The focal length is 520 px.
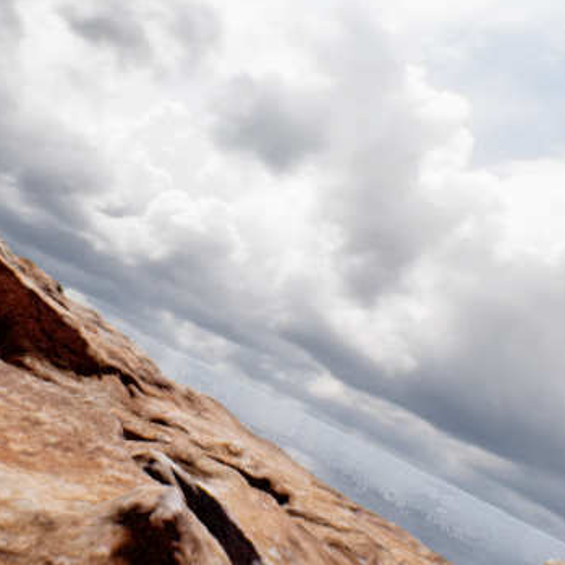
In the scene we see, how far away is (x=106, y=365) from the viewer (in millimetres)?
45045

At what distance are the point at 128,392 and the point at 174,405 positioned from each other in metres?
5.38

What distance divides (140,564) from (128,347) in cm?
4897

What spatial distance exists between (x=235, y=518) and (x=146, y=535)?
31.2 ft

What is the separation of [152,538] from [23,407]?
11.3 metres

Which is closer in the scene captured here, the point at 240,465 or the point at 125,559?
the point at 125,559

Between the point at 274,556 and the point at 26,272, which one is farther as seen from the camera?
the point at 26,272

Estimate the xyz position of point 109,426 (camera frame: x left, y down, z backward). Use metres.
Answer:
(8.69, 7.00, -25.73)

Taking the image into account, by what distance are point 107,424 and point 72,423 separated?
203 centimetres

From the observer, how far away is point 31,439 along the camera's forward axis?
21.3 metres

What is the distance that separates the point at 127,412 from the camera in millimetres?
42878

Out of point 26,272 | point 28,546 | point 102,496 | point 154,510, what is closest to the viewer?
point 28,546

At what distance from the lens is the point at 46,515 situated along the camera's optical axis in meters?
15.9

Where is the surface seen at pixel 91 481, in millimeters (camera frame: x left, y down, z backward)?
(7686, 7775, -20820)

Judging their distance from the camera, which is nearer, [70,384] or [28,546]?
[28,546]

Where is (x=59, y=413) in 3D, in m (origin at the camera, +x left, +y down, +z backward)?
(10.78, 6.19, -24.50)

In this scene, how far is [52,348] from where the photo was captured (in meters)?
41.6

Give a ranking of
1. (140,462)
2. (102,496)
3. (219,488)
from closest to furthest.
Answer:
(102,496) < (140,462) < (219,488)

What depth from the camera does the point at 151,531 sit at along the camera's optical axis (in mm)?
15949

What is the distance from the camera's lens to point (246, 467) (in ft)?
127

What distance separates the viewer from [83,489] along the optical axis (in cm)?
1980

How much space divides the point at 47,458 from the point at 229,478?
35.9ft

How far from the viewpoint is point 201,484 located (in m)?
25.6
